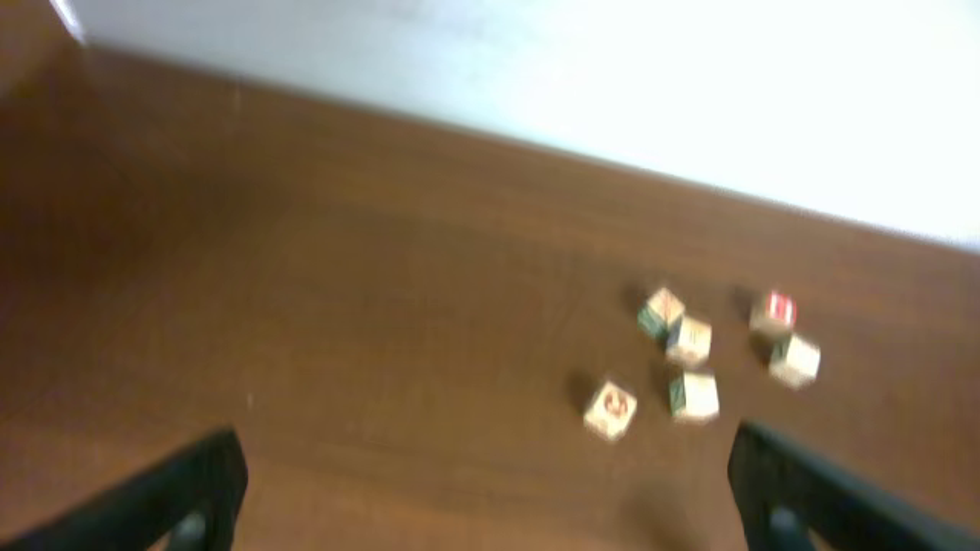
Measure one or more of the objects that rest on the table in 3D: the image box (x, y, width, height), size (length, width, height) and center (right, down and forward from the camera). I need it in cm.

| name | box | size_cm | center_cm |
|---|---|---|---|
| small wooden cube | [583, 381, 54, 60] | [3.7, 3.1, 3.1] | [10.2, 11.7, 42.6] |
| small wooden cube | [669, 372, 51, 50] | [3.5, 3.4, 3.1] | [18.3, 11.0, 44.6] |
| small wooden cube | [769, 334, 52, 55] | [4.1, 3.1, 3.2] | [30.1, 8.6, 48.4] |
| small wooden cube | [639, 288, 45, 52] | [3.3, 3.1, 3.1] | [16.7, 3.9, 48.9] |
| small wooden cube | [750, 291, 46, 47] | [3.3, 3.1, 3.2] | [29.0, 4.2, 51.0] |

